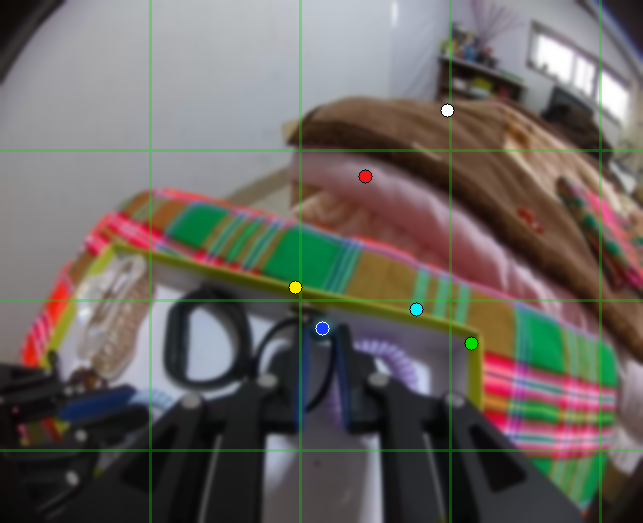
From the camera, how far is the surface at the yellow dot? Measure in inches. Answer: 5.0
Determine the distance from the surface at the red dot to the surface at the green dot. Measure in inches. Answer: 9.2
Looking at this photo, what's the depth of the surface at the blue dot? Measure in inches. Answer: 4.8
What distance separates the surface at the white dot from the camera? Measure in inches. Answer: 13.8
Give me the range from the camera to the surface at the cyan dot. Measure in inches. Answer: 5.8
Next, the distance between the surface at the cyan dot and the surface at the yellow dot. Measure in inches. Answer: 3.1
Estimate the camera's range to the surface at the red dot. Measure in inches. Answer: 11.1
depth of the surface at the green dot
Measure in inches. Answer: 4.1
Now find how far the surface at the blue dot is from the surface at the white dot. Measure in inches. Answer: 18.5
